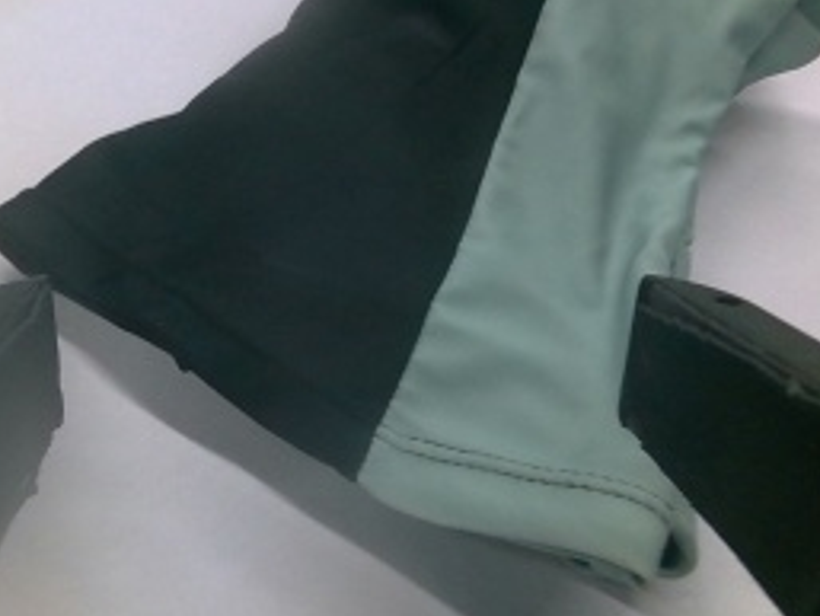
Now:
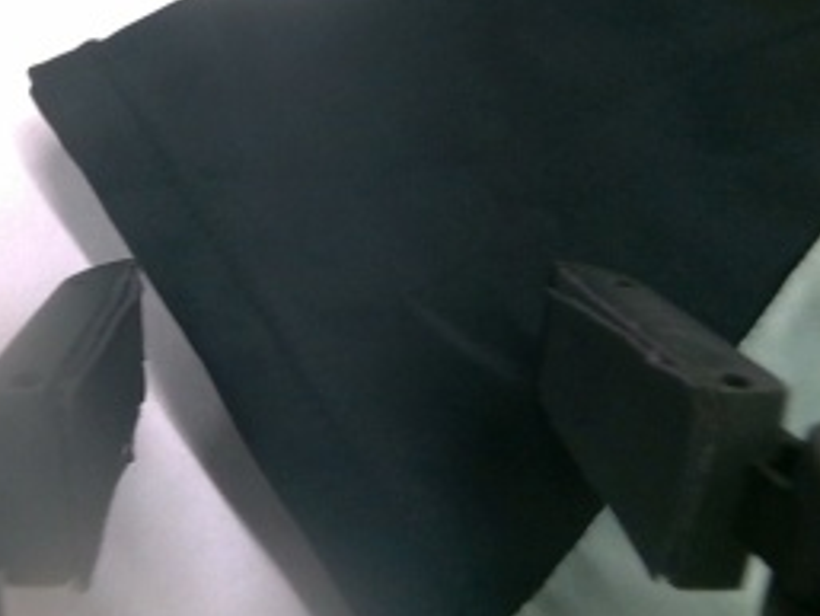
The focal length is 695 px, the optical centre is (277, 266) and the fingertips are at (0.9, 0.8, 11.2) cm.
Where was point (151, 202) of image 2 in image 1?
[87, 263]
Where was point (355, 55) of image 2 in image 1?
[196, 160]
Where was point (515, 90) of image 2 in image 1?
[300, 153]
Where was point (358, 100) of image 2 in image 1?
[205, 183]
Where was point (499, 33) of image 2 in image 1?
[281, 126]
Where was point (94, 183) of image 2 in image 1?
[42, 278]
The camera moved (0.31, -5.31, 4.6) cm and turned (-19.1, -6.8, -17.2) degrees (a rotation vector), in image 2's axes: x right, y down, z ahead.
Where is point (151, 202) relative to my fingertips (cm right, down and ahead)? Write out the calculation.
In image 1: (87, 263)
Lens distortion: small
With the camera's turn undone = (87, 263) rotated by (19.1, 6.8, 17.2) degrees = (208, -20)
Shift in y = -20 - 202 = -222 px
Pixels from centre = -20 - 266 = -286 px
Depth = (focal length · move down - pixels from centre · move ahead) / shift = (695 · (-5.31) - (-286) · 4.6) / (-222) = (-3690.45 - (-1315.6)) / (-222) = -2374.85 / (-222) = 10.7 cm
Right of the camera = (x - centre x) · depth / focal length = (151 - 277) · 10.7 / 695 = -1.9 cm
Down from the camera = (y - centre y) · depth / focal length = (202 - 266) · 10.7 / 695 = -1.0 cm
Offset = (right, down, depth) - fingertips = (-1.9, -1.0, 10.7) - (0.9, 0.8, 11.2) = (-2.8, -1.8, -0.5) cm
Between the fingers? no
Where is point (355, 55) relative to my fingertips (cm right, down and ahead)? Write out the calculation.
In image 1: (196, 160)
Lens distortion: small
With the camera's turn undone = (196, 160) rotated by (19.1, 6.8, 17.2) degrees = (350, -105)
Shift in y = -105 - 55 = -160 px
Pixels from centre = -105 - 266 = -371 px
Depth = (focal length · move down - pixels from centre · move ahead) / shift = (695 · (-5.31) - (-371) · 4.6) / (-160) = (-3690.45 - (-1706.6)) / (-160) = -1983.85 / (-160) = 12.4 cm
Right of the camera = (x - centre x) · depth / focal length = (355 - 277) · 12.4 / 695 = 1.4 cm
Down from the camera = (y - centre y) · depth / focal length = (55 - 266) · 12.4 / 695 = -3.8 cm
Offset = (right, down, depth) - fingertips = (1.4, -3.8, 12.4) - (0.9, 0.8, 11.2) = (0.5, -4.6, 1.2) cm
Between the fingers? no
